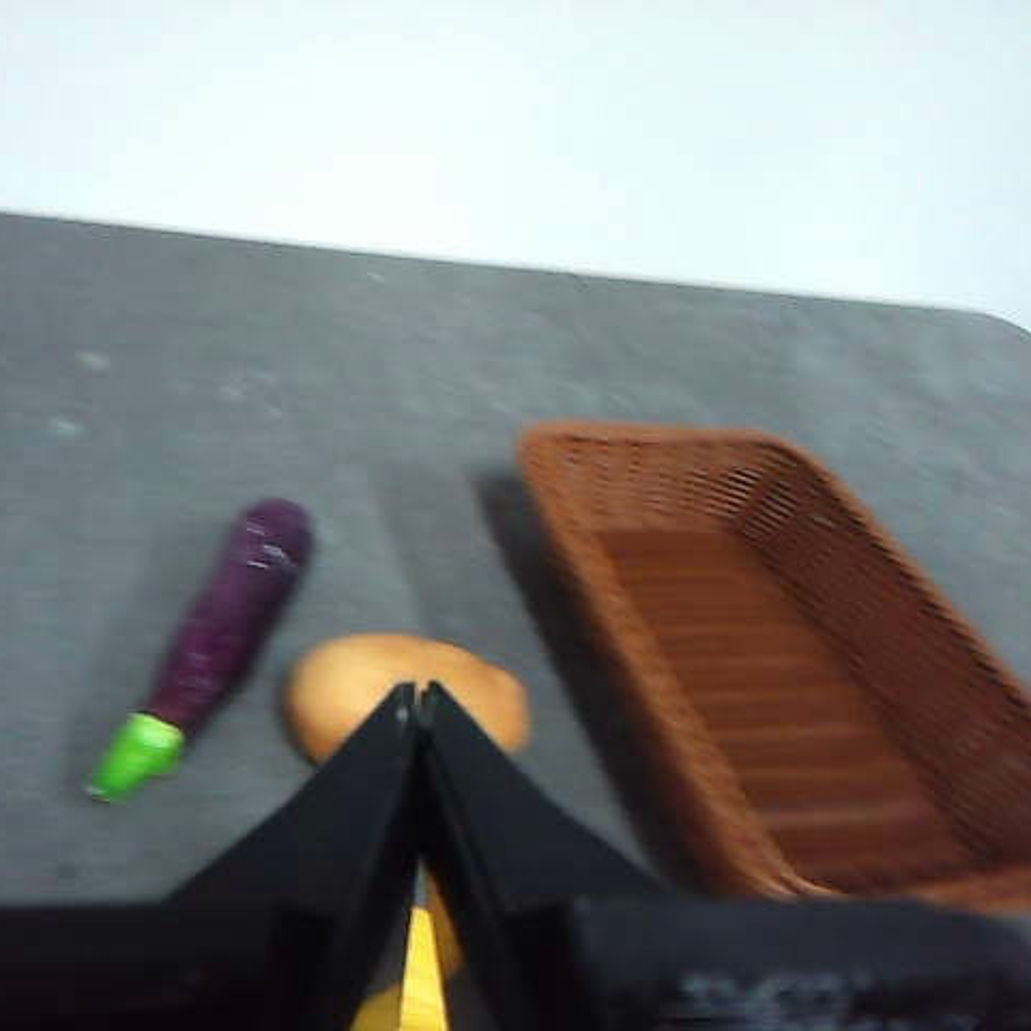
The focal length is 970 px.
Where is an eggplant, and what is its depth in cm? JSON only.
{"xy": [211, 639], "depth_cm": 38.7}
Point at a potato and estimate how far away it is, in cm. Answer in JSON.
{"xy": [346, 686], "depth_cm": 36.3}
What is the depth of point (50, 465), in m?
0.50
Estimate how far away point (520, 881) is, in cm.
8.1
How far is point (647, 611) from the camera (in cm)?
52.2
